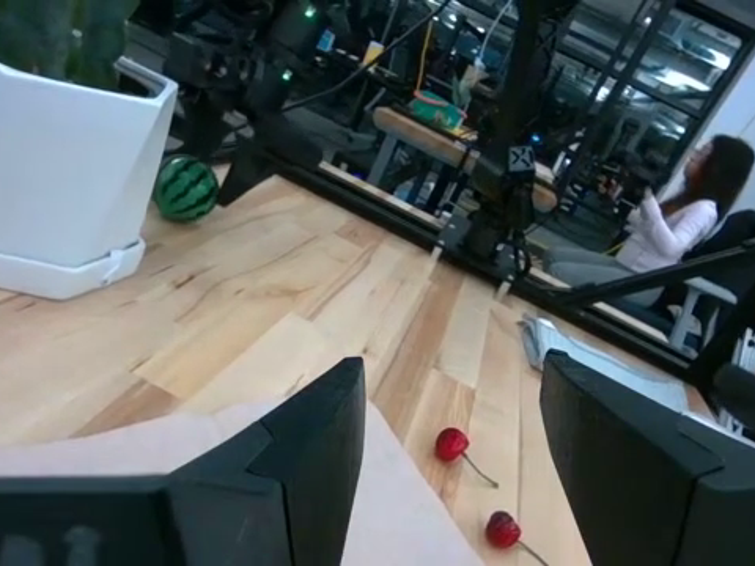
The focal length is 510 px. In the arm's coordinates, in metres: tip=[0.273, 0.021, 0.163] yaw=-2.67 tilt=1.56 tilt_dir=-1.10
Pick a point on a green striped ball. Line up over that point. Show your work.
Green striped ball: pixel (186, 187)
Going straight down, the gripper lands: below the picture
Gap right in the picture ≈ -0.184 m
Gap up in the picture ≈ 0.378 m
Picture right, in the arm's axes = (cos(yaw), sin(yaw)) = (cos(-2.67), sin(-2.67)) = (-0.891, -0.454)
Picture up, in the arm's axes = (-sin(yaw), cos(yaw)) = (0.454, -0.891)
Move = gap right * picture right + gap up * picture up = -0.184 * (-0.891, -0.454) + 0.378 * (0.454, -0.891) = (0.336, -0.253) m
New position = tip + move = (0.273, 0.021) + (0.336, -0.253) = (0.609, -0.232) m
Distance to move = sqrt(0.336^2 + (-0.253)^2) = 0.421 m
Lined up to begin with (within 0.02 m)? 0.421 >= 0.02, so no
